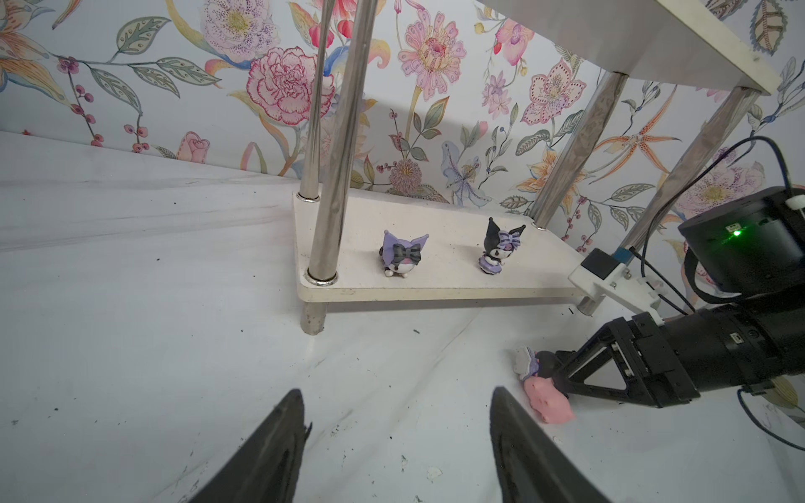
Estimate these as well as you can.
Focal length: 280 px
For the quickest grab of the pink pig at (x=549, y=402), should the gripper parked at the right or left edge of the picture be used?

Right

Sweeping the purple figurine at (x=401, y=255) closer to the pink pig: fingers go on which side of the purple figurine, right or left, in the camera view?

Left

